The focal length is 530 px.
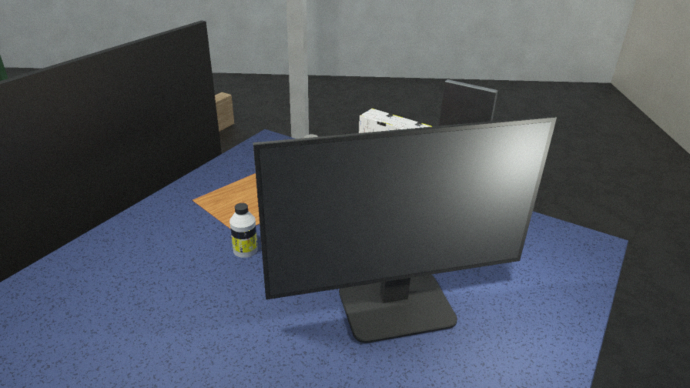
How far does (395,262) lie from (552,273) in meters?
0.42

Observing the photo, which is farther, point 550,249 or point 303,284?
point 550,249

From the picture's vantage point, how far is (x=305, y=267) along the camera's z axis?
3.291ft

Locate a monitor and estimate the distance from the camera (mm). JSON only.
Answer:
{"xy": [396, 215], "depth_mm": 989}

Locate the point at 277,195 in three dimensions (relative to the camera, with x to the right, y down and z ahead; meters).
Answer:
(-0.114, 0.002, 0.903)

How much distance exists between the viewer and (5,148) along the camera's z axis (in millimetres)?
1318

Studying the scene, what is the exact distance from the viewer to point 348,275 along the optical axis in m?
1.04

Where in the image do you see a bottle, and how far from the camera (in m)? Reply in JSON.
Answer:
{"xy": [243, 232], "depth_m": 1.212}

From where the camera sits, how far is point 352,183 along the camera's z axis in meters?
0.93

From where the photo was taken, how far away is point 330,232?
97.3 centimetres

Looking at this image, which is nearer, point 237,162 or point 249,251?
point 249,251

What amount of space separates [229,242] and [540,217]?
0.81 metres

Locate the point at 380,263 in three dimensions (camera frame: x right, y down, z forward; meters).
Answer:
(0.069, 0.137, 1.044)

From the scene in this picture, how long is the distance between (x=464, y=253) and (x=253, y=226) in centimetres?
47.7

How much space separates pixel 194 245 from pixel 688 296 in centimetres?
212.0

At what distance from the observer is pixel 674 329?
213.0 cm

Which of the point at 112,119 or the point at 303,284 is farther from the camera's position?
the point at 112,119

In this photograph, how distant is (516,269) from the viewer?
1.24m

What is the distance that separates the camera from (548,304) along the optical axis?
1.14 m
